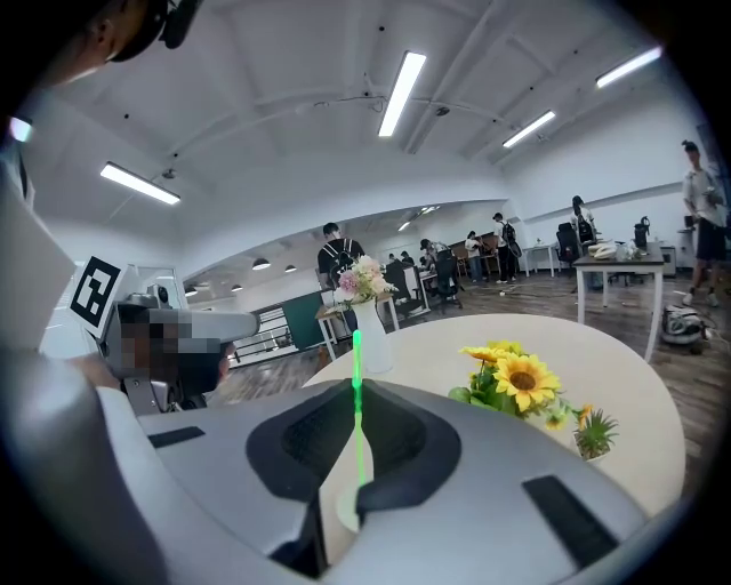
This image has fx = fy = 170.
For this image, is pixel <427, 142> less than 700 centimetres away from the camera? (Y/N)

Y

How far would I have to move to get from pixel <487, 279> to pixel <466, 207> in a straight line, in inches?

Best guess: 85.5 inches.

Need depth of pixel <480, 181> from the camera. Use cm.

Around 306.1 centimetres.

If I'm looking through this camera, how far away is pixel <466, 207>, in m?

That's 4.289 metres.

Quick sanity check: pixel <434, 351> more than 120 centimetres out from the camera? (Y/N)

N

